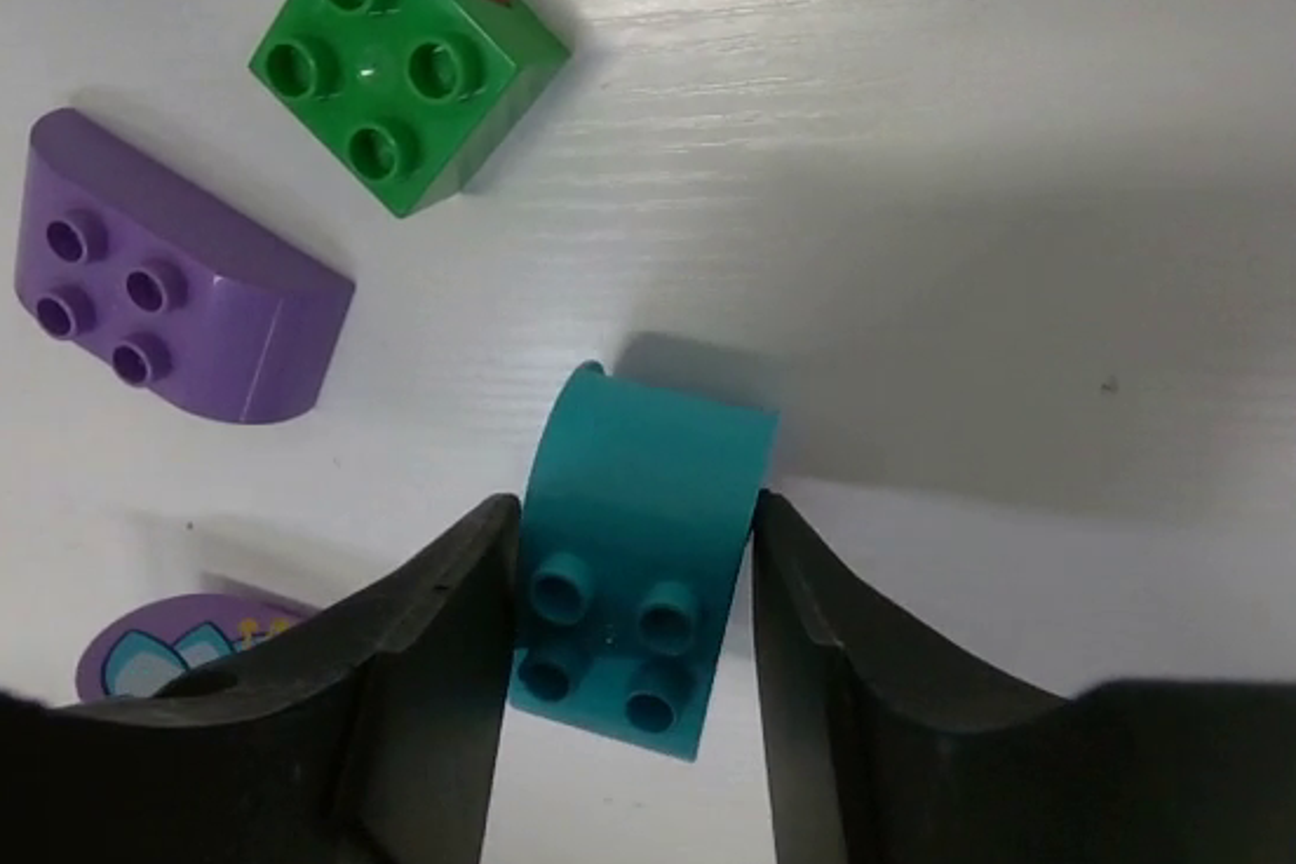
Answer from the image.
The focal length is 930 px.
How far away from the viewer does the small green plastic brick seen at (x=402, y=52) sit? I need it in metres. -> Depth: 0.126 metres.
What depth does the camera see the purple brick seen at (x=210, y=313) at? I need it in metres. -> 0.154 metres.
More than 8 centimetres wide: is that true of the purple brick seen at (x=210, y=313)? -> no
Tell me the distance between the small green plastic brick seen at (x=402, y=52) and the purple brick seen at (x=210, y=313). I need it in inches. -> Best guess: 2.4 inches.
